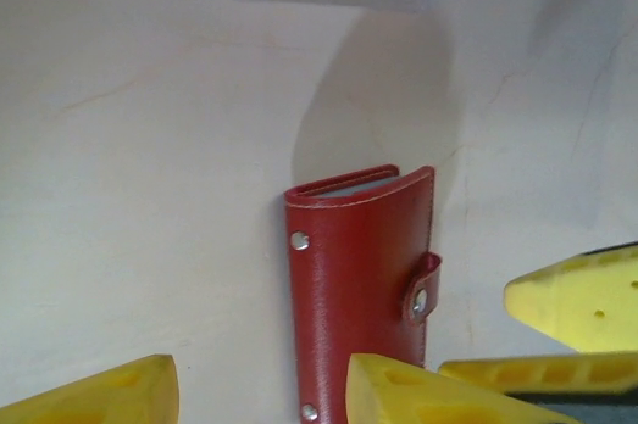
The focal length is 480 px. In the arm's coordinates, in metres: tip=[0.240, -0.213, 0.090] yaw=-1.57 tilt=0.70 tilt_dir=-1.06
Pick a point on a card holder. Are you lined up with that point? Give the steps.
Card holder: at (356, 300)
Where the gripper would land if it went straight down: (123, 286)
Error right in the image: about 0.080 m
Error up in the image: about -0.015 m
Image right, in the arm's axes = (cos(yaw), sin(yaw)) = (cos(-1.57), sin(-1.57)) = (0.001, -1.000)
Image up, in the arm's axes = (-sin(yaw), cos(yaw)) = (1.000, 0.001)
Move = error right * image right + error up * image up = 0.080 * (0.001, -1.000) + (-0.015) * (1.000, 0.001) = (-0.015, -0.080) m
Goal = tip + move = (0.240, -0.213) + (-0.015, -0.080) = (0.225, -0.293) m
Length of the move = sqrt((-0.015)^2 + (-0.080)^2) = 0.081 m
Lined up (within 0.02 m)? 0.081 >= 0.02, so no
